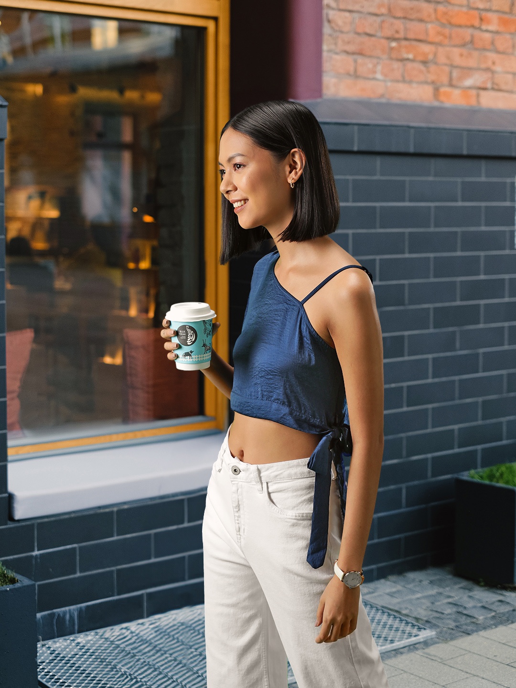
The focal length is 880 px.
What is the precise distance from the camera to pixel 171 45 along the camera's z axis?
4559 millimetres

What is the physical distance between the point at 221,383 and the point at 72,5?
2.57 meters

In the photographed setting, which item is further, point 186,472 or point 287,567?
point 186,472

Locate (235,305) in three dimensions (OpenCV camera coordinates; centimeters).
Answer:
(-12, -20, 460)

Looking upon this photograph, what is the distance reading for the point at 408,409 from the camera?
4.68 metres

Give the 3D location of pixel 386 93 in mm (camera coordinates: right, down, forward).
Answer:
(674, -1309, 4605)

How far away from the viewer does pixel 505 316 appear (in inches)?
198

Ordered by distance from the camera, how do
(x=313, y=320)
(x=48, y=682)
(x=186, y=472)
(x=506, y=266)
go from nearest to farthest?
(x=313, y=320), (x=48, y=682), (x=186, y=472), (x=506, y=266)

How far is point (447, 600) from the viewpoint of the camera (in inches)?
171

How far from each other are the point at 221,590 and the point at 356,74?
3.06 metres

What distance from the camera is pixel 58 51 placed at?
426cm

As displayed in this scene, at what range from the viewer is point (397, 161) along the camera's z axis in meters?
4.55

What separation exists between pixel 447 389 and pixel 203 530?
2.82 m

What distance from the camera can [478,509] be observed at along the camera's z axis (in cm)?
455

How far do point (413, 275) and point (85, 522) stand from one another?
2.10 meters

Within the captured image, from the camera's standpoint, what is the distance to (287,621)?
2092mm

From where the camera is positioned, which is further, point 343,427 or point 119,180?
point 119,180

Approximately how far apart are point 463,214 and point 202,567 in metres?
2.33

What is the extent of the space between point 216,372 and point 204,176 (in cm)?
244

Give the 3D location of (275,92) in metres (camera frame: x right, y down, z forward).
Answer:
(0.09, -1.24, 4.36)

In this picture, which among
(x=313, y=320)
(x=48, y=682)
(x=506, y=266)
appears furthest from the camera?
(x=506, y=266)

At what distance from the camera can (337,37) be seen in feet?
14.4

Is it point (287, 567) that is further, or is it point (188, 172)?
point (188, 172)
